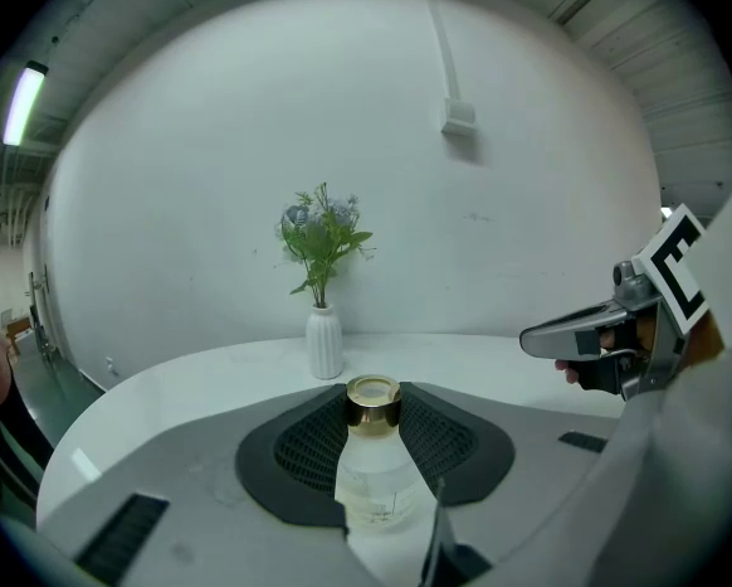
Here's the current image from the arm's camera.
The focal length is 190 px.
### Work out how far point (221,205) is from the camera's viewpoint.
40 cm

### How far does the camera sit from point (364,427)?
10 cm

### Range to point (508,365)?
32 cm

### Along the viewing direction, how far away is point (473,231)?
43 cm

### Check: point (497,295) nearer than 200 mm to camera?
nope

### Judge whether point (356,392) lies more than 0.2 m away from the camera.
nope

